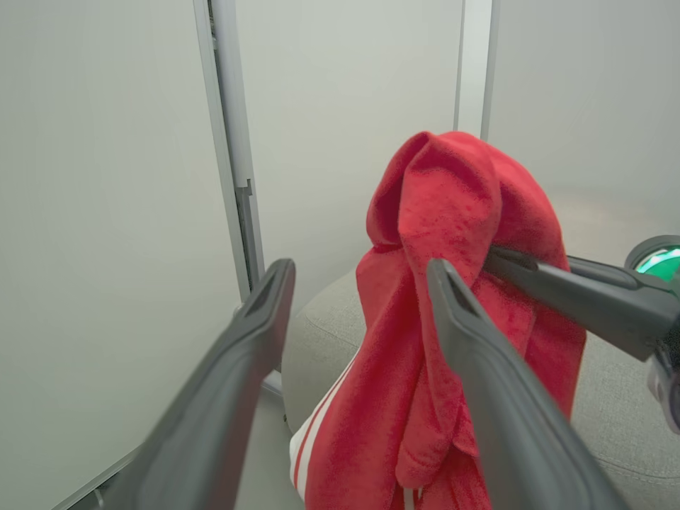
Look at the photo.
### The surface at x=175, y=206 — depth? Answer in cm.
62.4 cm

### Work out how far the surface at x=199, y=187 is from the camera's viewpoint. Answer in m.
0.650 m

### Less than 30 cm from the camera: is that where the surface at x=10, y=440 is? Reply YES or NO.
NO

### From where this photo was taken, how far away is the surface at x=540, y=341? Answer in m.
0.157 m

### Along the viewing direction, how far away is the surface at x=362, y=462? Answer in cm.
15.8 cm

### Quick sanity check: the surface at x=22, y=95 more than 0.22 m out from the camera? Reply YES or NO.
YES

